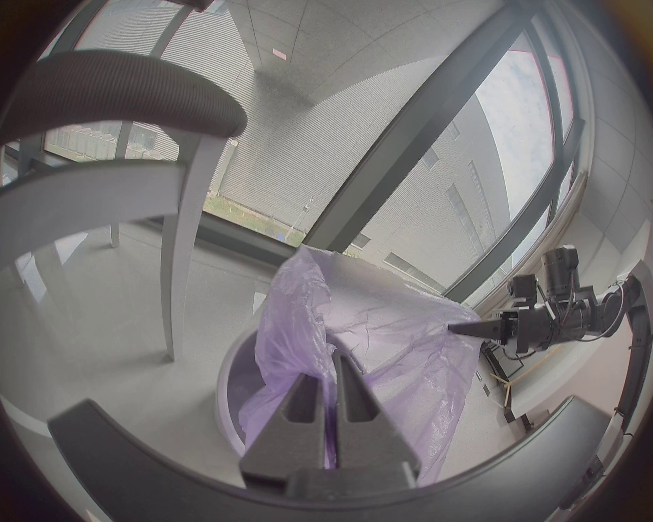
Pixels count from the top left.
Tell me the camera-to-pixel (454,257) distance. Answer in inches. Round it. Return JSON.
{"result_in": 44}
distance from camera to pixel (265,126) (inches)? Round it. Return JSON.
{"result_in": 17}
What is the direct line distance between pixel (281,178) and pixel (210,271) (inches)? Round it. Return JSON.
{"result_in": 15}
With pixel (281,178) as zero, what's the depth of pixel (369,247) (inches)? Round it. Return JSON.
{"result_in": 11}
